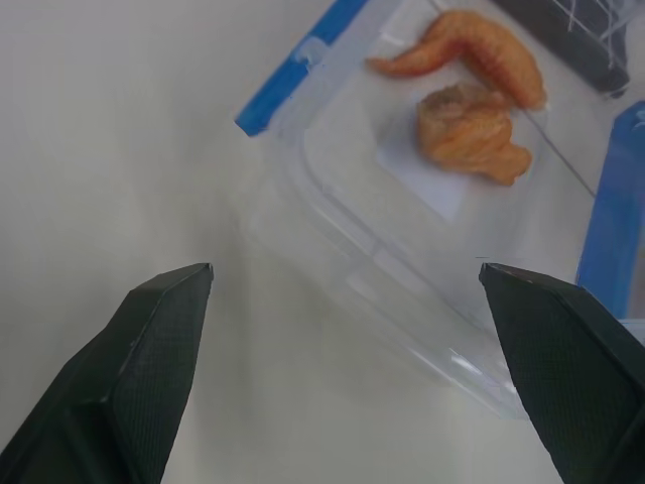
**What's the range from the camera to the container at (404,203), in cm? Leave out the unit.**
17.4

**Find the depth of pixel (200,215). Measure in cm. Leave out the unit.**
13.7

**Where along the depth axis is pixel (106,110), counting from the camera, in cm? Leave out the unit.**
13.3

